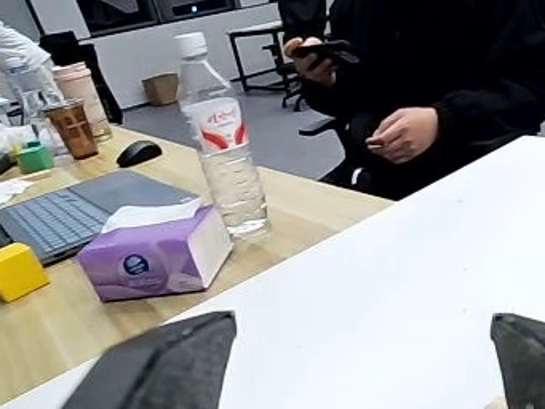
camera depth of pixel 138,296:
20 in.
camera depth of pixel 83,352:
18 in.
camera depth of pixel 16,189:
39 in.
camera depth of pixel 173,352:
3 in.
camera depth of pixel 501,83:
36 in.
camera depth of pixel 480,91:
37 in.
